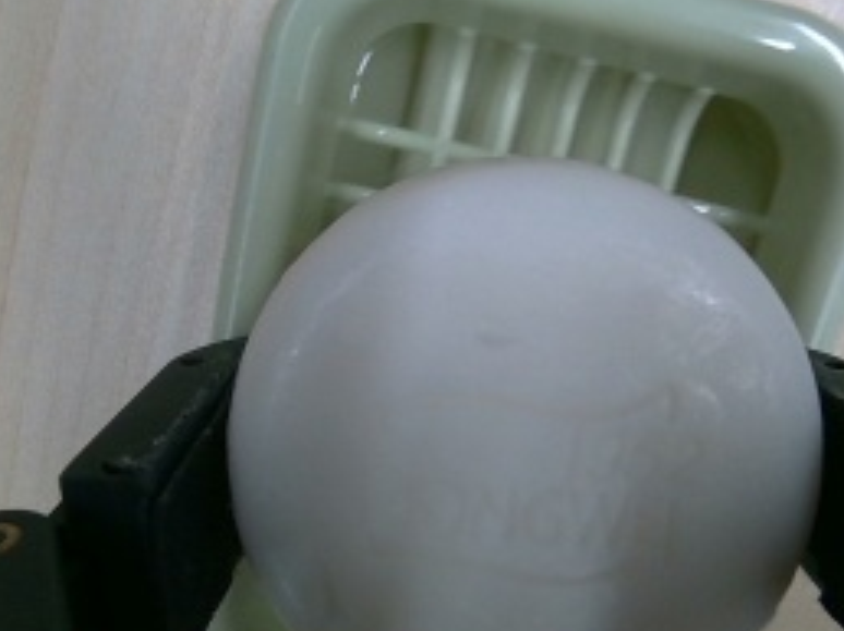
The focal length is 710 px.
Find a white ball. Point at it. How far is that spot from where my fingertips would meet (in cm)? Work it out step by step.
Where the fingertips would meet: at (502, 387), depth ≈ 11.4 cm
White ball: at (525, 429), depth ≈ 7.0 cm
Ahead = object depth − fingertip depth = 7.0 − 11.4 = -4.4 cm
Right of the fingertips ≈ -0.1 cm
Down from the fingertips ≈ 0.1 cm
Straight-line distance = √(ahead² + right² + down²) = √((-4.4)² + (-0.1)² + 0.1²) = 4.4 cm
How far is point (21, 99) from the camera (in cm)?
12.2
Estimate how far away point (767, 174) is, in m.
0.11
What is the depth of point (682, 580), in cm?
7.3
